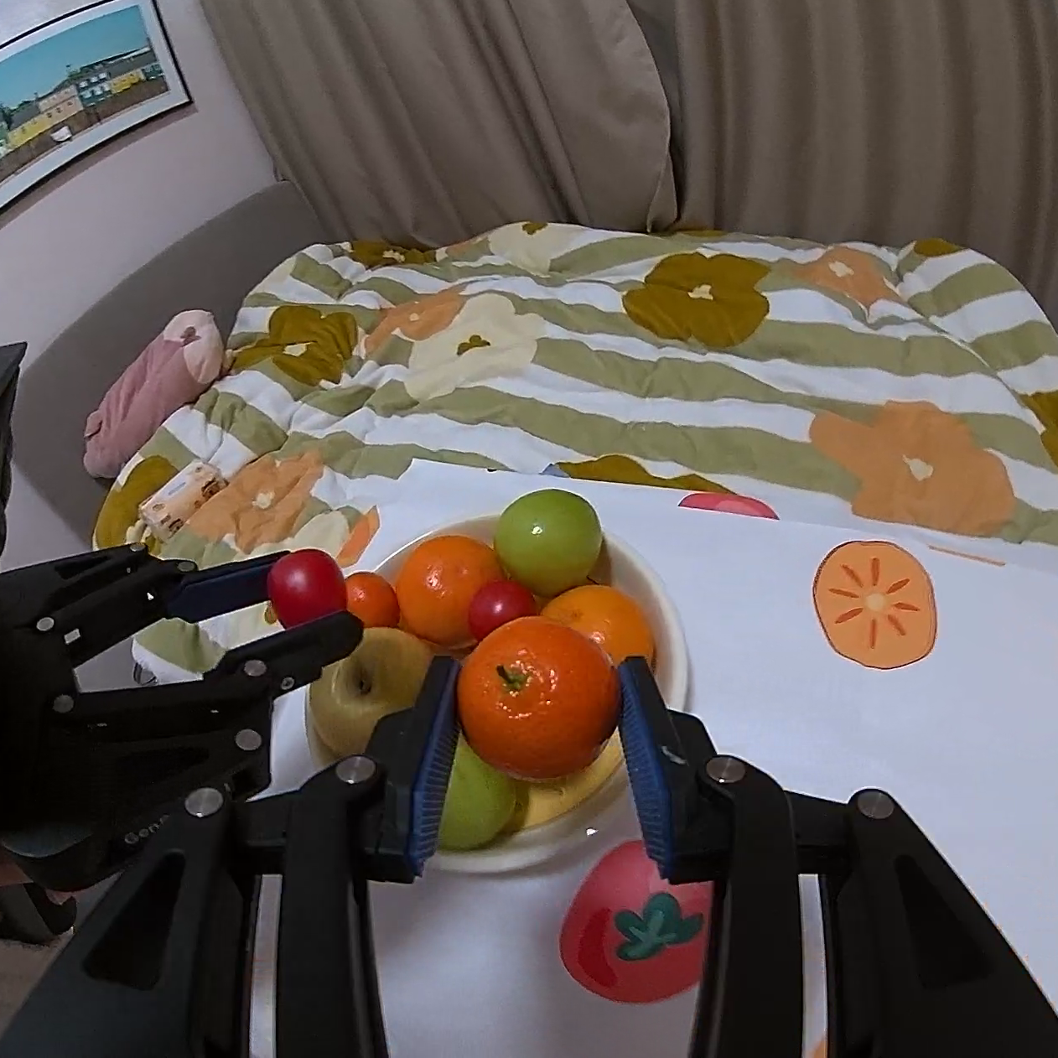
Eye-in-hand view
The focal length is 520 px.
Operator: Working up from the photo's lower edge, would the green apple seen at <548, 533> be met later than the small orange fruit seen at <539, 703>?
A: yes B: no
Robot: A
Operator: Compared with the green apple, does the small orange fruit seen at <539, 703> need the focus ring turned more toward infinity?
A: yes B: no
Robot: B
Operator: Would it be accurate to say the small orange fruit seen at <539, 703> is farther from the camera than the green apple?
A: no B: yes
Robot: A
